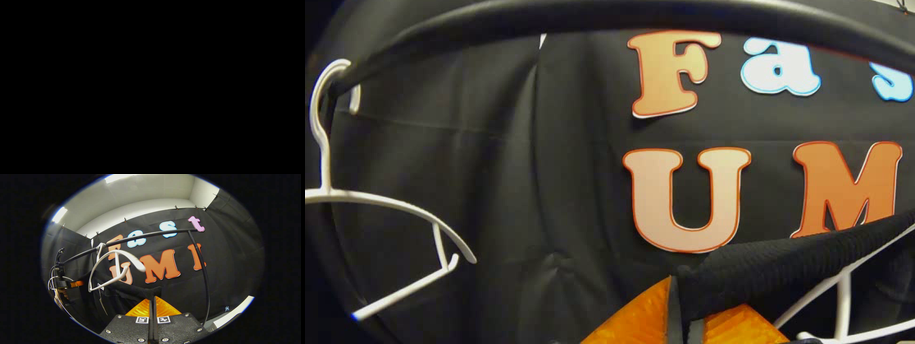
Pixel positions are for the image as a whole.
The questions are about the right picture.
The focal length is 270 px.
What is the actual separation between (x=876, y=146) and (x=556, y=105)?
90.6 cm

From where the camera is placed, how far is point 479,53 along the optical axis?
0.619 metres

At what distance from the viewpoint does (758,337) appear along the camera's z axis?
70mm

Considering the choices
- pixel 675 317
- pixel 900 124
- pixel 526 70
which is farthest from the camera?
pixel 526 70

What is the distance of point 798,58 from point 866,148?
1.162 feet

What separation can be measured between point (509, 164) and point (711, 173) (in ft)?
1.730

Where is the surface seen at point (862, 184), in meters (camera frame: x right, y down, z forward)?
(0.590, 0.049, 0.411)

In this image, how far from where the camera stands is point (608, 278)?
28.36 inches

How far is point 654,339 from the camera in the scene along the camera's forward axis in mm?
81

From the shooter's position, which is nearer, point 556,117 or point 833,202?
point 833,202

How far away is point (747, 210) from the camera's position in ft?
1.782

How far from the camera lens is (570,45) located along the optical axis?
2.592 feet

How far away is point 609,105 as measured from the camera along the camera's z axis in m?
0.711

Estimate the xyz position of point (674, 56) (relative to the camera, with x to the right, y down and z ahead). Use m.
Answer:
(0.166, -0.372, 0.663)

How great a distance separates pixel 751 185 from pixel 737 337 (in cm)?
54.3

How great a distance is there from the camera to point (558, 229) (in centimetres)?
71.4

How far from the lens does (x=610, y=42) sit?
744 mm

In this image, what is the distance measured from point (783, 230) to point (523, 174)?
69.0 centimetres

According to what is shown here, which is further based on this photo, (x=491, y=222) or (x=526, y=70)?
(x=526, y=70)

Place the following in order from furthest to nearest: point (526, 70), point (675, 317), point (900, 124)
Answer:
point (526, 70), point (900, 124), point (675, 317)

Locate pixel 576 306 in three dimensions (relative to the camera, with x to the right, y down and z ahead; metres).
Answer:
(-0.125, 0.439, 0.680)

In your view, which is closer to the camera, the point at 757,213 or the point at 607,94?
the point at 757,213

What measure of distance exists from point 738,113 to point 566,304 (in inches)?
29.65
